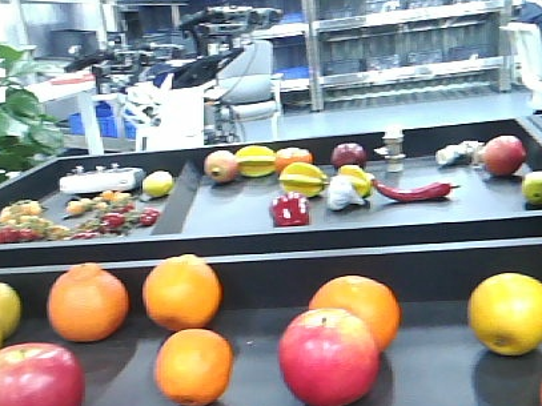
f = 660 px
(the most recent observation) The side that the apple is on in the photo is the left.
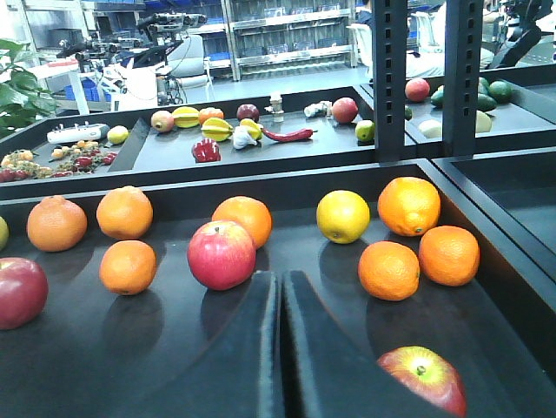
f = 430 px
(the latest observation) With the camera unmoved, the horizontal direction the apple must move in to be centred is left.
